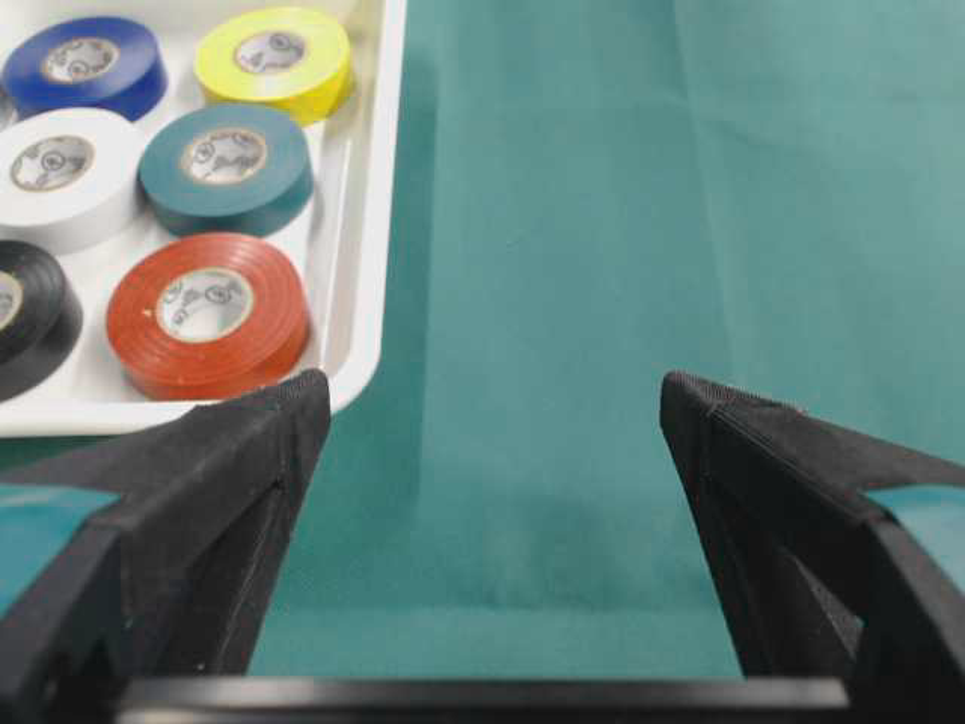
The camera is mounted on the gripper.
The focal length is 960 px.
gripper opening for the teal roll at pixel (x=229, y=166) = 7 centimeters.
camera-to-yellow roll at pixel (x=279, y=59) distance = 46 centimeters.
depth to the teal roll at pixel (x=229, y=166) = 43 centimeters.
